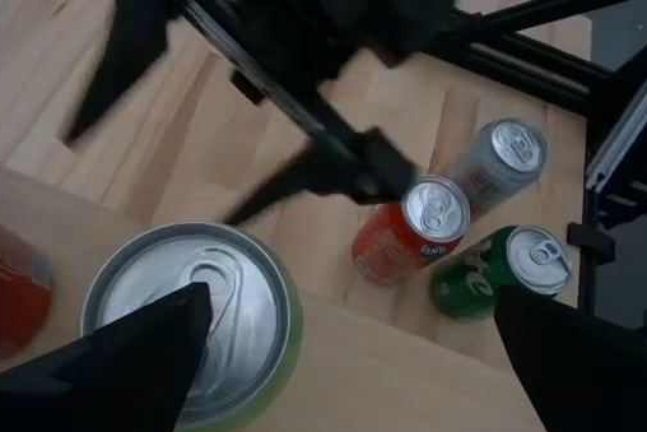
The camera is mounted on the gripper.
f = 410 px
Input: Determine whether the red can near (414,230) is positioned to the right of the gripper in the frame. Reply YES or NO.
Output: YES
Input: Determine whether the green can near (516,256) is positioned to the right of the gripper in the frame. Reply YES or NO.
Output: YES
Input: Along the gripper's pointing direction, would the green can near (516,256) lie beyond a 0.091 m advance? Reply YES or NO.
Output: YES
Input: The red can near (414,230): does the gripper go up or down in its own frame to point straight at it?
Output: down
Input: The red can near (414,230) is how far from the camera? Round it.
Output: 0.30 m
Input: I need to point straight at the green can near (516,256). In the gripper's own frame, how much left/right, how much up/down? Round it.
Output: right: 0.13 m; down: 0.07 m
